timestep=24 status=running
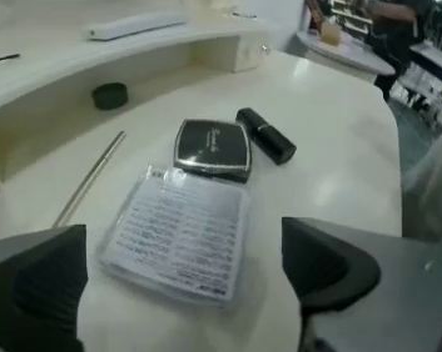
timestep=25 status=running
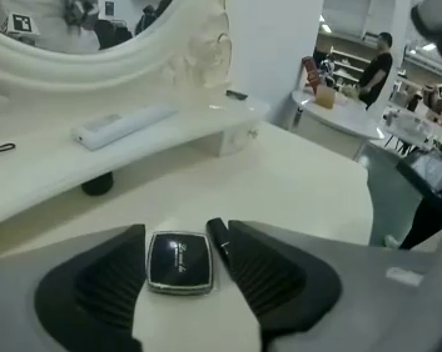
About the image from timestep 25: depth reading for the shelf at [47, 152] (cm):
15.3
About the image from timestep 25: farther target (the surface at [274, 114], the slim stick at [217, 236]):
surface at [274, 114]
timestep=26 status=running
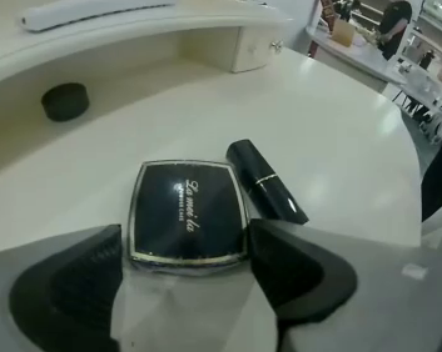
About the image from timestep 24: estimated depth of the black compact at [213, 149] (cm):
15.8
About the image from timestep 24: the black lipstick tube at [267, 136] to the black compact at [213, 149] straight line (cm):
5.8
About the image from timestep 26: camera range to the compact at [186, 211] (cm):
10.5
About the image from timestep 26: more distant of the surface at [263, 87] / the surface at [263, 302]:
surface at [263, 87]
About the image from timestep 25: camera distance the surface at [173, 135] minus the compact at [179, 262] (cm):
5.5
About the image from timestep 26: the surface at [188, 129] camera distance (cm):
17.3
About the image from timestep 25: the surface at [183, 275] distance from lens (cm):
18.0
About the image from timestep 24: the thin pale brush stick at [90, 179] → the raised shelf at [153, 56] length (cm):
24.7
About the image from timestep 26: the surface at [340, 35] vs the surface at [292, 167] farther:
surface at [340, 35]
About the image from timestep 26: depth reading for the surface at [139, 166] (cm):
13.7
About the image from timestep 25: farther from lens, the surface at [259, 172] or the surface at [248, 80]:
surface at [248, 80]
